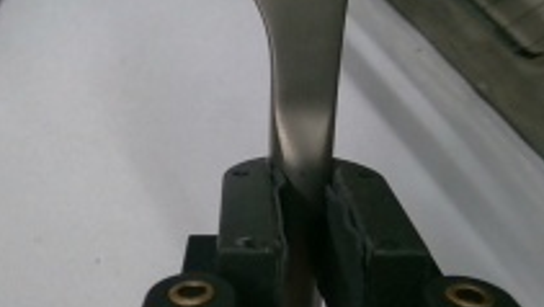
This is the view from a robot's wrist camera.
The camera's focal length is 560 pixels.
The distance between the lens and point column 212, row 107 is nineteen centimetres.
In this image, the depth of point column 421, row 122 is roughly eighteen centimetres.
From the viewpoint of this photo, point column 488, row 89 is eighteen centimetres away.
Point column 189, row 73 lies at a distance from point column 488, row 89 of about ten centimetres.
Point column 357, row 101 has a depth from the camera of nineteen centimetres.
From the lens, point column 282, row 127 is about eight centimetres away.
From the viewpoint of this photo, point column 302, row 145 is nine centimetres away.
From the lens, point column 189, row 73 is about twenty centimetres away.
